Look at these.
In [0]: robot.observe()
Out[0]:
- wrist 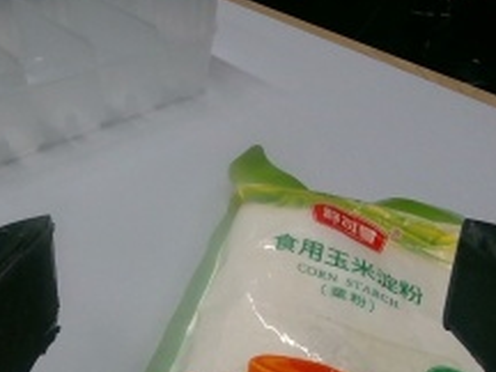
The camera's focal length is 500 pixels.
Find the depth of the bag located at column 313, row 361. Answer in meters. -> ~0.182 meters.
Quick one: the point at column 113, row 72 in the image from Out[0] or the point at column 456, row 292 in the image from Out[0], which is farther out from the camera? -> The point at column 113, row 72 in the image from Out[0].
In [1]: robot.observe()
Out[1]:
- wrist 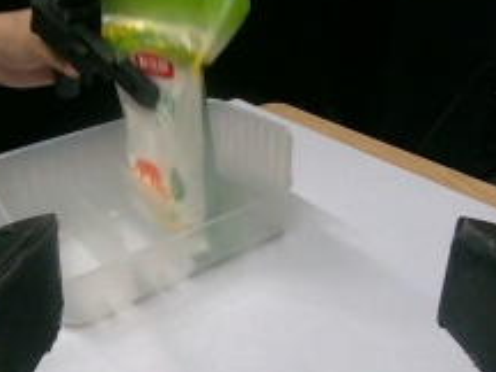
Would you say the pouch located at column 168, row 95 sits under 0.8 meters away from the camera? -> Yes.
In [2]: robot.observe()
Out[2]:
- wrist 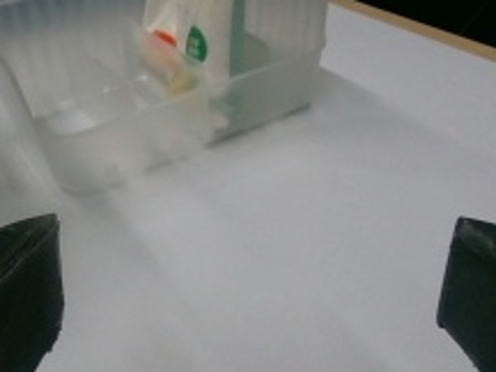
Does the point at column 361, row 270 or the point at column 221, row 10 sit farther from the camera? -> The point at column 221, row 10.
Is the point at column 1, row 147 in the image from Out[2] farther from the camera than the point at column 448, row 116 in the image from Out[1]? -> No.
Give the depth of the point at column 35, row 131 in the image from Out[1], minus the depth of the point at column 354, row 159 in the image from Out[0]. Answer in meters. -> 0.887 meters.
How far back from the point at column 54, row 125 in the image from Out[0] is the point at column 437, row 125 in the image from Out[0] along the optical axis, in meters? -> ~0.087 meters.
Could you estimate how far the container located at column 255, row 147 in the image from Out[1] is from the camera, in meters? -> ~0.463 meters.
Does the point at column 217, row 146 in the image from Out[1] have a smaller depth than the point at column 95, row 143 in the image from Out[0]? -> No.
